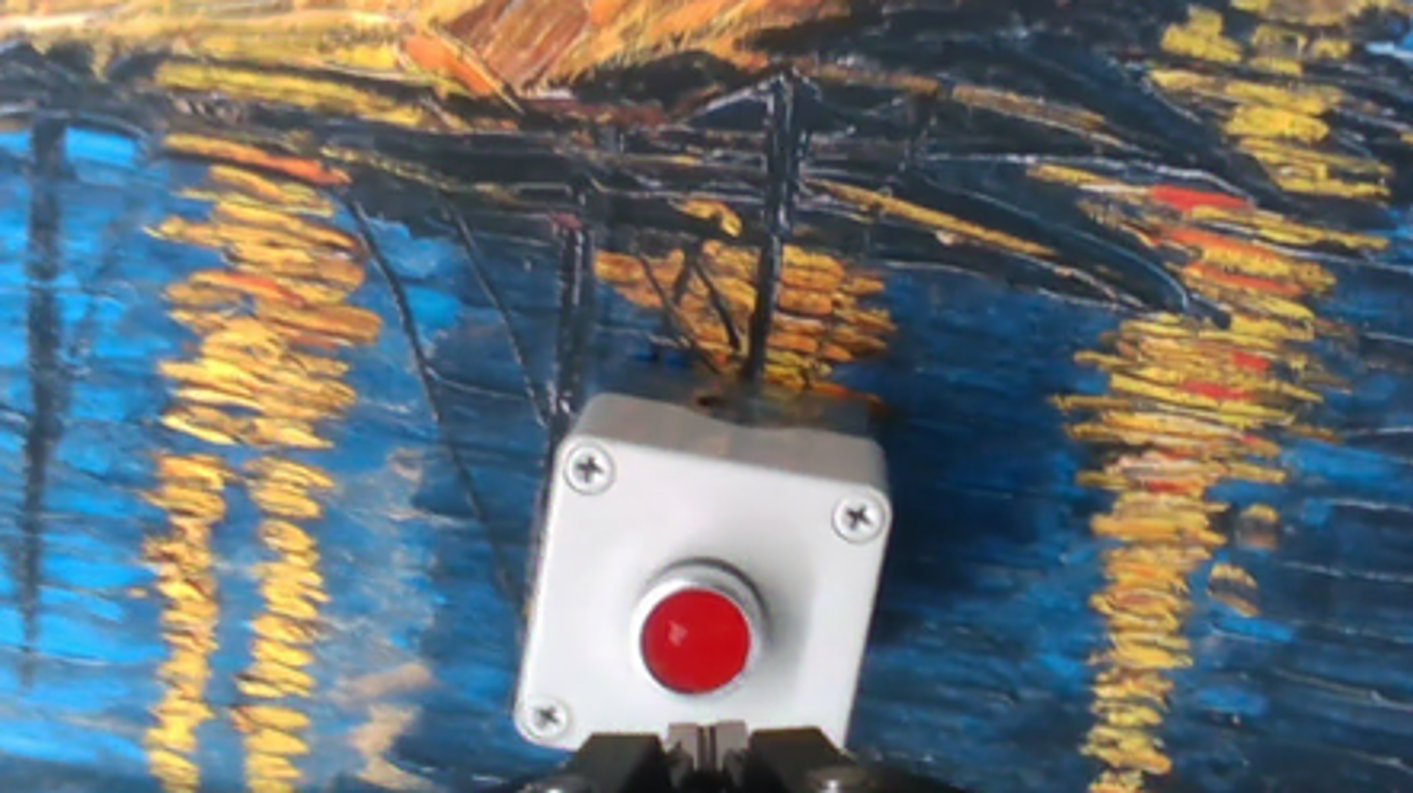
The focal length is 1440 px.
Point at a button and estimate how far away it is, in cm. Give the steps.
Position in the image: (695, 625)
Endpoints: (640, 641), (752, 641)
Apparent size = 752 - 640 = 112 px
True size ≈ 2.4 cm
Depth = focal length · true size / apparent size = 1440 · 2.4 / 112 = 30.9 cm
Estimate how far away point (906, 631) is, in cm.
40.8
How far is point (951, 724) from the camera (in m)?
0.413
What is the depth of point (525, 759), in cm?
42.2
